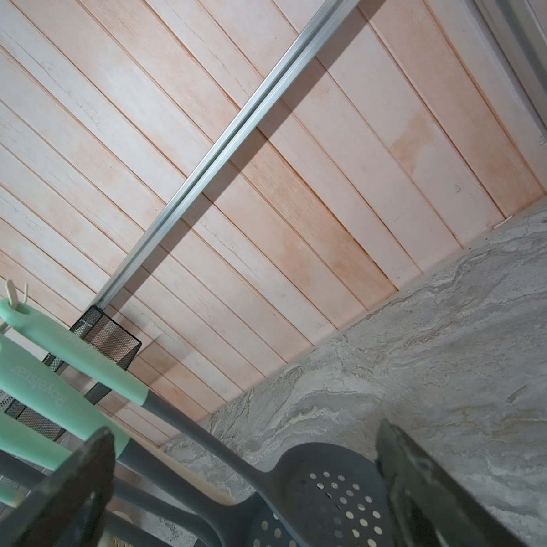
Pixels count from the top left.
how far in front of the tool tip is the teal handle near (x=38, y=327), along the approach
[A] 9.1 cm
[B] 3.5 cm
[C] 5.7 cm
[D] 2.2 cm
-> [A] 9.1 cm
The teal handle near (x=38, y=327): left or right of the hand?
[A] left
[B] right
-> [A] left
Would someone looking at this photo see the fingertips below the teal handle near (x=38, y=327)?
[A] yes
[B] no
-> [A] yes
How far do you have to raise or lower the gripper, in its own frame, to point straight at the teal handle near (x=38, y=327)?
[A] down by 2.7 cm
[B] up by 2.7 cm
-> [A] down by 2.7 cm
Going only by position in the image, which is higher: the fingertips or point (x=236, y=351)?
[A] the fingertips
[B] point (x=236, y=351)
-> [B] point (x=236, y=351)
